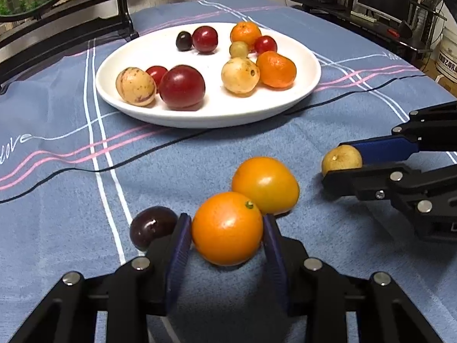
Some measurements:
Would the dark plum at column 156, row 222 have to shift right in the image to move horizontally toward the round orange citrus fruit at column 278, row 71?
Yes
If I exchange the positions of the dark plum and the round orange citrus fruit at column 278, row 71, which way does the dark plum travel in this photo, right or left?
Right
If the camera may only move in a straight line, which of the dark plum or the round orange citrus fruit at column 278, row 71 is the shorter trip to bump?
The dark plum
